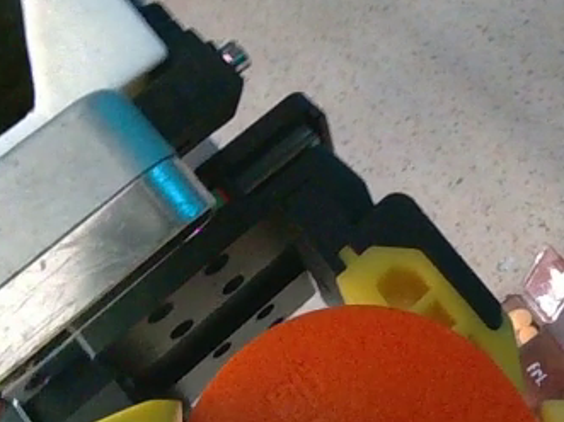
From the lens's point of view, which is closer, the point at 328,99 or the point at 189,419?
the point at 189,419

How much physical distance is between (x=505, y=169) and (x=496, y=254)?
56 millimetres

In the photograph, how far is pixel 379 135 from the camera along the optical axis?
0.466 metres

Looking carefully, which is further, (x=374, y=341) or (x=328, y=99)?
(x=328, y=99)

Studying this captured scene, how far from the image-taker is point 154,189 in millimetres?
92

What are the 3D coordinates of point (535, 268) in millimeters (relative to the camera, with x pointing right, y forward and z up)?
(133, 339, -30)

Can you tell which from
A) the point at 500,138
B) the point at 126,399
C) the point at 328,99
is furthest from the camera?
the point at 328,99

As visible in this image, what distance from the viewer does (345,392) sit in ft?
0.264

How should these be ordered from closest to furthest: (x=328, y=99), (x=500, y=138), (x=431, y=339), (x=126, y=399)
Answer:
(x=431, y=339)
(x=126, y=399)
(x=500, y=138)
(x=328, y=99)

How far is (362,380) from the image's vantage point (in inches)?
3.19

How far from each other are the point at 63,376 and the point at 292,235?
5.9 cm

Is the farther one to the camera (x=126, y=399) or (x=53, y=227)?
(x=126, y=399)

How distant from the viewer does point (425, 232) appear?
0.149 m

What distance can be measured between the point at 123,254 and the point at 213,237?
6.3 cm

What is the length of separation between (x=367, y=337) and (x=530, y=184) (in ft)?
1.123

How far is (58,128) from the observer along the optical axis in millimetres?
92

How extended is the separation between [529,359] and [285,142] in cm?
23.7

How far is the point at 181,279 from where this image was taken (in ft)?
0.493

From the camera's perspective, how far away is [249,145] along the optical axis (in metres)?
0.161

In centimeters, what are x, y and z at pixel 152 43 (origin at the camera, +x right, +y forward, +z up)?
(-2.0, 10.4, 2.6)

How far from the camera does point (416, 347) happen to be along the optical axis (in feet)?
0.271

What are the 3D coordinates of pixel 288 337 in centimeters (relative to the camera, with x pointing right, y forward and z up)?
(0.1, 8.5, -1.6)

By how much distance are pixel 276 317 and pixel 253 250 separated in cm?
4.1
